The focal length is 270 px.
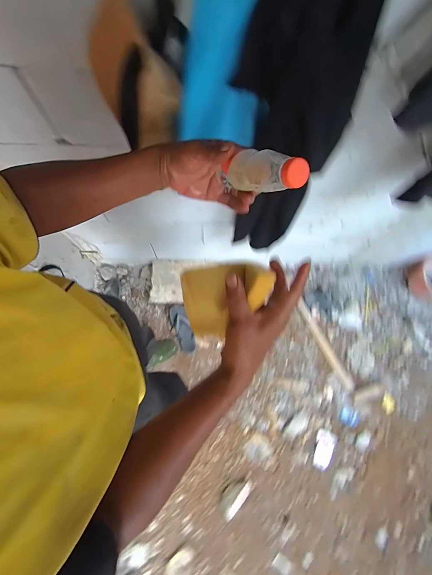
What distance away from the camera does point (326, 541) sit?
1.091m

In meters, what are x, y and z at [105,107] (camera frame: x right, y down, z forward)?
(-0.286, -0.467, 0.701)

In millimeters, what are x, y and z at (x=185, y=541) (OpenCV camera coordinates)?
(-128, 1063, 1133)

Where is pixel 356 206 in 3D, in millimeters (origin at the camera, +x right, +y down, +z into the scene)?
(529, -305, 1018)

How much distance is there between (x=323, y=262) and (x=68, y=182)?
1397 mm

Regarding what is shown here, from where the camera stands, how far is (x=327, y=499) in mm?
1152

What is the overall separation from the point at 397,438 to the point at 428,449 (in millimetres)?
124

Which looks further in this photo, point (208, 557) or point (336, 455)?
point (336, 455)

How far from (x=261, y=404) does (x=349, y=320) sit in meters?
0.619

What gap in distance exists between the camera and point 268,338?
32.1cm

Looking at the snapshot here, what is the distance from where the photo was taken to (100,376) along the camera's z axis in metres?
0.319

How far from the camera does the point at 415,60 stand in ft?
1.568

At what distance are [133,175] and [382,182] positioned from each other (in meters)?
0.822

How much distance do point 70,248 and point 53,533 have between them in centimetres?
124.8

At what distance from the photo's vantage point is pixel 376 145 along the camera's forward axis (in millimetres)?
700

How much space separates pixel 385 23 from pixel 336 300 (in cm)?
114.8

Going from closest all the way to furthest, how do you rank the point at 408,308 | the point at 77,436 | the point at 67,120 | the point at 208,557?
the point at 77,436, the point at 67,120, the point at 208,557, the point at 408,308

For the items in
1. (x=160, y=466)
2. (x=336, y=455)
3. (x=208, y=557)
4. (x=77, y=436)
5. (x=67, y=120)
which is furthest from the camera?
(x=336, y=455)

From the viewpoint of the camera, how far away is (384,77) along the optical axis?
51.5 centimetres

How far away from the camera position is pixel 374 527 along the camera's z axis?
1.133m

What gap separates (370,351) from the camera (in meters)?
1.381

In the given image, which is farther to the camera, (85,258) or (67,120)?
(85,258)

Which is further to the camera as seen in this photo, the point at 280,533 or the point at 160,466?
the point at 280,533
